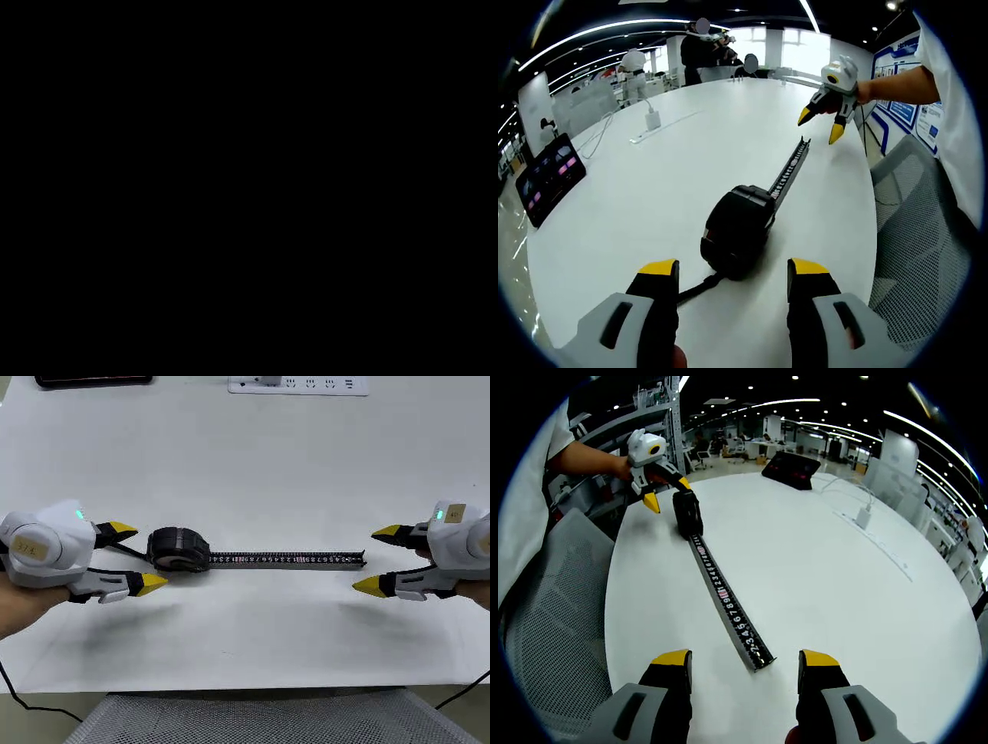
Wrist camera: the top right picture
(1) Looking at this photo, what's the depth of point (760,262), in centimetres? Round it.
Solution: 17 cm.
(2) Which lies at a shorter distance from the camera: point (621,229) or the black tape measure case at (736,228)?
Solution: The black tape measure case at (736,228) is closest.
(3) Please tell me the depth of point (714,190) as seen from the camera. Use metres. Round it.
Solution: Point (714,190) sits about 0.25 m away.
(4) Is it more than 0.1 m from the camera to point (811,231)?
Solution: yes
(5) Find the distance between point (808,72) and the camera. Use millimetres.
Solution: Close to 3793 mm.
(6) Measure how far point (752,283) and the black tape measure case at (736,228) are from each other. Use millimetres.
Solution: Roughly 83 mm.
